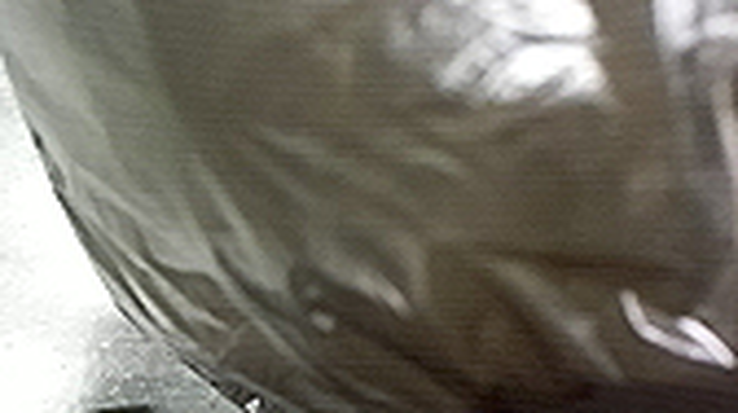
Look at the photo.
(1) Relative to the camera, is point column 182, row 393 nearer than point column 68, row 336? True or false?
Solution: False
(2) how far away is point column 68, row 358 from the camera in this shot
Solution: 327 millimeters
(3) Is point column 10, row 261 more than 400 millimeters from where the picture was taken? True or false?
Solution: False
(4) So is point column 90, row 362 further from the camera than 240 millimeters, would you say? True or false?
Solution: True
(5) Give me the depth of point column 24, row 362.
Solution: 314 millimeters
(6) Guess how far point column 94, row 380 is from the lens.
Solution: 340 millimeters
